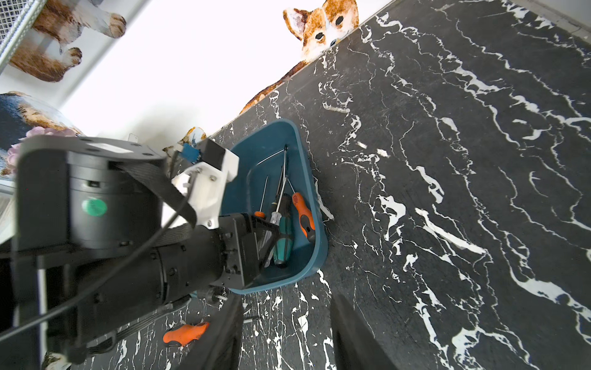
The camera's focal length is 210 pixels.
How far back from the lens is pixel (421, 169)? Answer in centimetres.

27.6 cm.

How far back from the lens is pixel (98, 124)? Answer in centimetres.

52.5 cm.

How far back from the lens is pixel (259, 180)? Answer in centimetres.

41.7 cm.

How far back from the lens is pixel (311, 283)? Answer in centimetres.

29.7 cm.

